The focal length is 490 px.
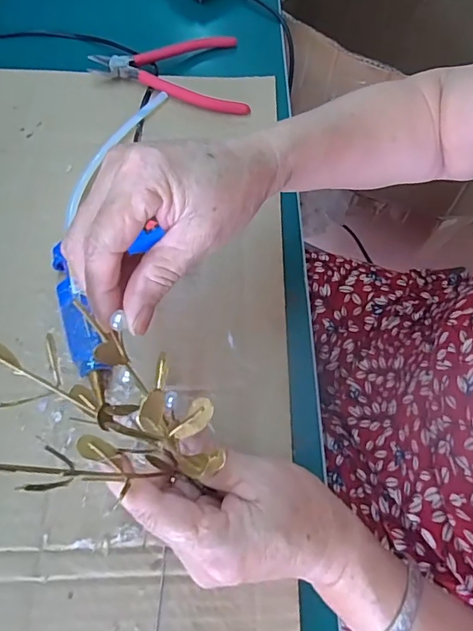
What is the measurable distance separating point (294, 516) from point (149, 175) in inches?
7.46

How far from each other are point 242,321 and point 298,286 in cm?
5.9

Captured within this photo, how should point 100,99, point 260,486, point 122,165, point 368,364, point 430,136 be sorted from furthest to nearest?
point 368,364
point 100,99
point 430,136
point 260,486
point 122,165

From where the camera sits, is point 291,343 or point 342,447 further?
point 342,447

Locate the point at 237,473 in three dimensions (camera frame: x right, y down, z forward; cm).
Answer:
(0.2, 7.9, 28.4)

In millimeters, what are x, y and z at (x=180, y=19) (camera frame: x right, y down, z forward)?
(-68, -350, 519)

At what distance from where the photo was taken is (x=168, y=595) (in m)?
0.326

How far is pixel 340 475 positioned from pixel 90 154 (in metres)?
0.360

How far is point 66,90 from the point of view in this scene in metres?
0.443

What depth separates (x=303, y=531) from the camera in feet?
0.913

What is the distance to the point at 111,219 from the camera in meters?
0.210

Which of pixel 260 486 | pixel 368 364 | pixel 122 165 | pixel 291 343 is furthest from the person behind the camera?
pixel 368 364

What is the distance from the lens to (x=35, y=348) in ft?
1.208

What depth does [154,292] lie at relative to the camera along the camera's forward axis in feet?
0.761

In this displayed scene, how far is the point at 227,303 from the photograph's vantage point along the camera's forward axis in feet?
1.233

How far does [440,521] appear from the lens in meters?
0.399

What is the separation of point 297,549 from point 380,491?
0.625 ft

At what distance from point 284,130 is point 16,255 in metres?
0.245

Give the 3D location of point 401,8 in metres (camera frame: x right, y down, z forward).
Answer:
(0.360, -0.669, 0.928)

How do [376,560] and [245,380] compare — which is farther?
[245,380]

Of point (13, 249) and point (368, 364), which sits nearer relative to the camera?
point (13, 249)

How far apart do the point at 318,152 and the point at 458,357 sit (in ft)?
0.654

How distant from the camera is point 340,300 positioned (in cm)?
52.5
